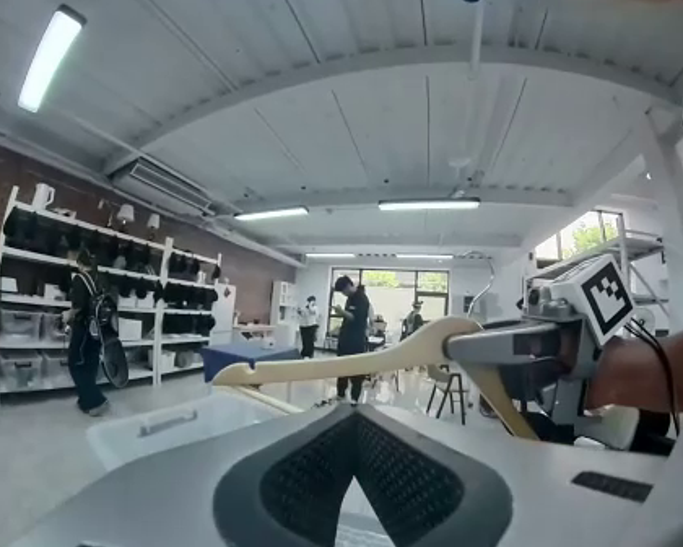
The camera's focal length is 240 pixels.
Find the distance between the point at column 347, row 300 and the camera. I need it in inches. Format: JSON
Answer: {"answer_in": 120.7}
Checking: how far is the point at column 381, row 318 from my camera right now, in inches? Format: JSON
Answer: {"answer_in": 206.5}
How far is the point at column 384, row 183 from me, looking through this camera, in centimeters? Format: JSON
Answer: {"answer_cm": 306.4}
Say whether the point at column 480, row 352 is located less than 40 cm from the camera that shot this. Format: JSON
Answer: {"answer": true}
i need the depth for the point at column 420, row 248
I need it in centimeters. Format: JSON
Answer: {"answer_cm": 480.8}
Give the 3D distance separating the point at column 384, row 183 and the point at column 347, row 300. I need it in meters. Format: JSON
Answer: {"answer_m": 1.599}
